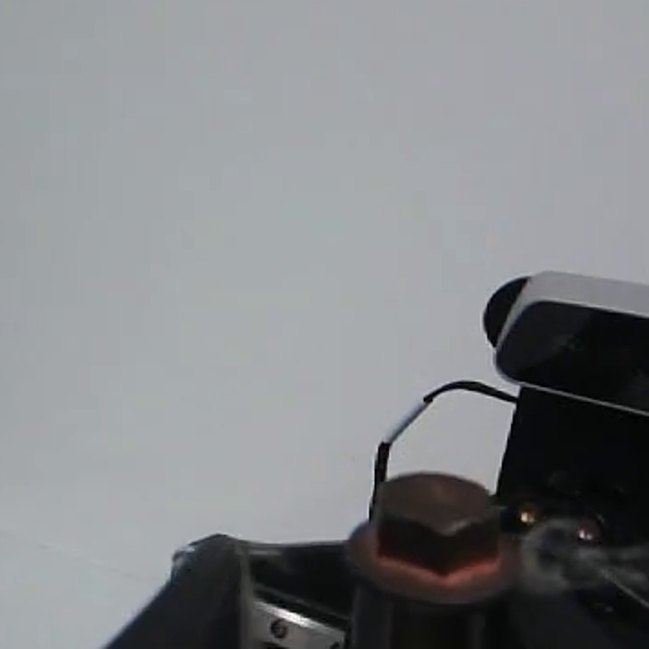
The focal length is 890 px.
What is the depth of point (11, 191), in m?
0.634
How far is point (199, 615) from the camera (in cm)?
9.4
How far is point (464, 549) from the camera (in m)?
0.097
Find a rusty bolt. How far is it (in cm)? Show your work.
Position in the image: (435, 520)
Opposite edges: (373, 524), (499, 524)
Apparent span = 499 - 373 = 126 px
Actual span ≈ 1.4 cm
Depth = focal length × actual span / apparent span = 890 × 1.4 / 126 = 9.9 cm
